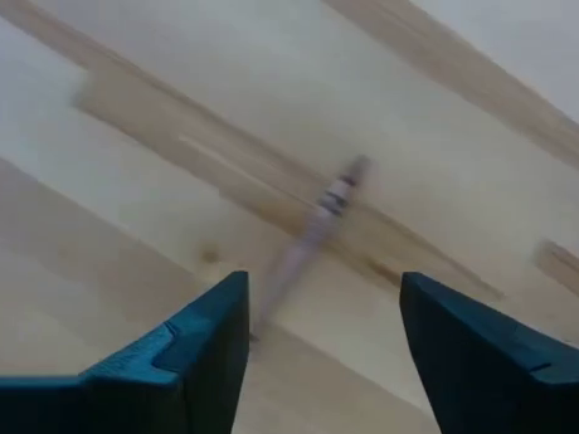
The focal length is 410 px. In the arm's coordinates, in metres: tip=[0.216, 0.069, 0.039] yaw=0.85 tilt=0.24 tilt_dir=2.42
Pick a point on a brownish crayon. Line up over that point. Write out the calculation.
Brownish crayon: pixel (319, 227)
Spot straight below the gripper: (323, 256)
Offset right in the picture ~ -0.002 m
Offset up in the picture ~ 0.011 m
Picture right, in the arm's axes = (cos(yaw), sin(yaw)) = (cos(0.85), sin(0.85)) = (0.660, 0.751)
Picture up, in the arm's axes = (-sin(yaw), cos(yaw)) = (-0.751, 0.660)
Move = offset right * picture right + offset up * picture up = -0.002 * (0.660, 0.751) + 0.011 * (-0.751, 0.660) = (-0.010, 0.006) m
Target = tip + move = (0.216, 0.069) + (-0.010, 0.006) = (0.206, 0.075) m
Distance to move = sqrt((-0.010)**2 + 0.006**2) = 0.012 m
Lined up before the move (within 0.02 m)? 0.012 < 0.02, so yes
